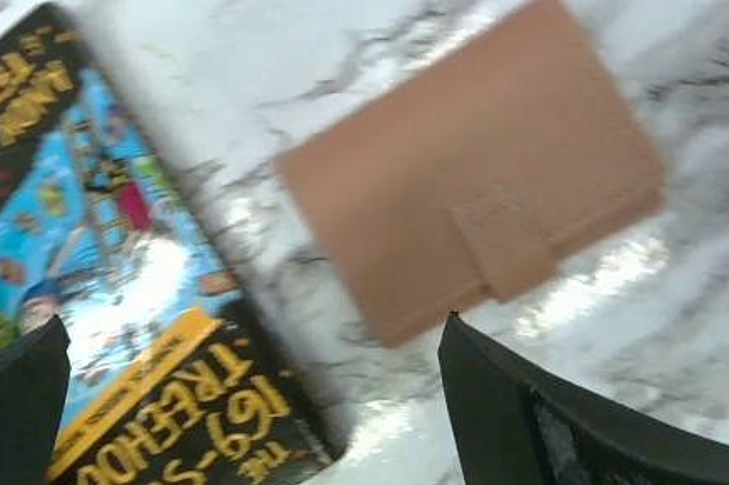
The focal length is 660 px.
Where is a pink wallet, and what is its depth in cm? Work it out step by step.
Pixel: (476, 170)
Edges: (335, 268), (617, 90)
Apparent span = √((617 - 335)² + (268 - 90)²) = 333 px
True span ≈ 10.5 cm
Depth = focal length · true span / apparent span = 660 · 10.5 / 333 = 20.8 cm
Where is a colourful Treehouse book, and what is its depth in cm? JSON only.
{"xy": [102, 335], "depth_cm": 24.4}
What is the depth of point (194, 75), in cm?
24.6
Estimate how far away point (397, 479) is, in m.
0.247
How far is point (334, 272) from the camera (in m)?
0.243
